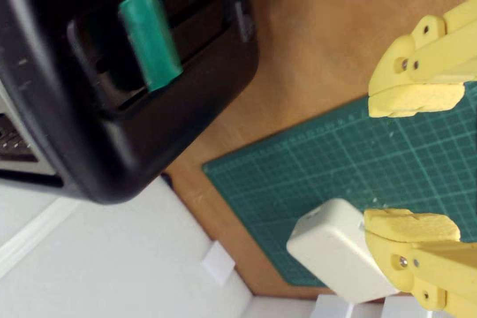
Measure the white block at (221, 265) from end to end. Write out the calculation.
Real span ~ 8.1 cm
Opposite edges: (208, 251), (229, 275)
Apparent span = sqrt((229 - 208)**2 + (275 - 251)**2) = 32 px
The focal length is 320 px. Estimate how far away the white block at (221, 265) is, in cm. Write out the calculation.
Depth = focal length * real span / apparent span = 320 * 8.1 / 32 = 81.0 cm
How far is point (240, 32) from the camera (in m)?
0.371
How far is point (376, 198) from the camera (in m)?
0.469
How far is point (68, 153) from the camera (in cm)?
26.5
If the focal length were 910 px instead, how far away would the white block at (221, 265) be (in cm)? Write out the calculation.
Depth = focal length * real span / apparent span = 910 * 8.1 / 32 = 230.3 cm
